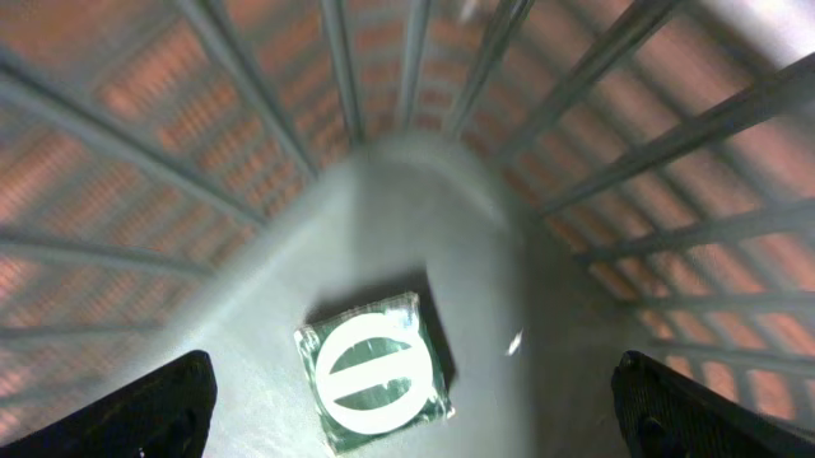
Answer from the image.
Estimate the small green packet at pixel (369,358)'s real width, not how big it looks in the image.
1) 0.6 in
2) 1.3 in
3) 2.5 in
3
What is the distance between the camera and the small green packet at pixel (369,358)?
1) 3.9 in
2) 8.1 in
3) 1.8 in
2
